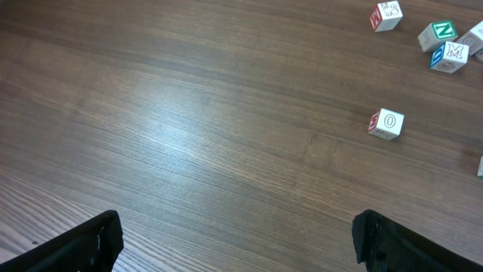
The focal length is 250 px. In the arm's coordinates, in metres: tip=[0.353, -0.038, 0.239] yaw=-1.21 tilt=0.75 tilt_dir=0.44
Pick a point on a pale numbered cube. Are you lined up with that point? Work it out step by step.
Pale numbered cube: pixel (450, 55)
Where the gripper would land if it went straight down: (254, 214)
Error right in the picture ≈ 0.279 m
Error up in the picture ≈ 0.215 m
Picture right, in the arm's axes = (cos(yaw), sin(yaw)) = (cos(-1.21), sin(-1.21)) = (0.353, -0.936)
Picture up, in the arm's axes = (-sin(yaw), cos(yaw)) = (0.936, 0.353)
Move = error right × picture right + error up × picture up = 0.279 × (0.353, -0.936) + 0.215 × (0.936, 0.353) = (0.300, -0.185) m
New position = tip + move = (0.353, -0.038) + (0.300, -0.185) = (0.653, -0.223) m
Distance to move = √(0.300² + (-0.185)²) = 0.352 m
Lined up (within 0.02 m)? 0.352 ≥ 0.02, so no
